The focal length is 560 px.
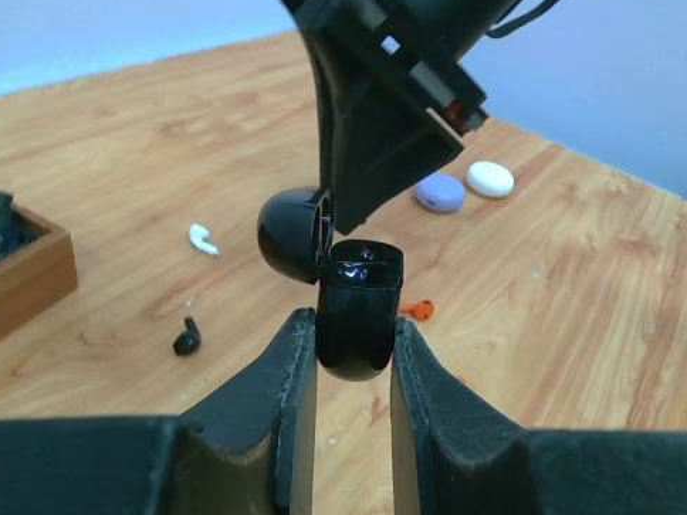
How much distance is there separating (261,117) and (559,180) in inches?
13.69

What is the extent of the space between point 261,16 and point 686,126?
62.6 centimetres

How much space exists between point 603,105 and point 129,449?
831mm

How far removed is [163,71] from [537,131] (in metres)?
0.526

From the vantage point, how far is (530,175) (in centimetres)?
63.1

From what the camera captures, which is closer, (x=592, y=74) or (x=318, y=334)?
(x=318, y=334)

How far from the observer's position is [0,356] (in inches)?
12.88

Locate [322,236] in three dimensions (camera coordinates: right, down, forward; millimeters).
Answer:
(-5, -5, 136)

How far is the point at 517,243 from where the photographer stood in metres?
0.514

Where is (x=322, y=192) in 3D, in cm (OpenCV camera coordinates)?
(-0.5, -1.6, 13.8)

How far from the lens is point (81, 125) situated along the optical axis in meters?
0.548

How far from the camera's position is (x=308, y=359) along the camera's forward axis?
109 millimetres

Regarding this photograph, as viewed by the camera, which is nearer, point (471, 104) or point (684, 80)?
point (471, 104)

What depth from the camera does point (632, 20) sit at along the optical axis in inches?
26.88

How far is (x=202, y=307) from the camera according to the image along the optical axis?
386 mm

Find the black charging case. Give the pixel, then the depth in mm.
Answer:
(362, 298), 125 mm

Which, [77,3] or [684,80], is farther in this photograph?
[684,80]

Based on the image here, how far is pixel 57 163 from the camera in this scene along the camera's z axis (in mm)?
490
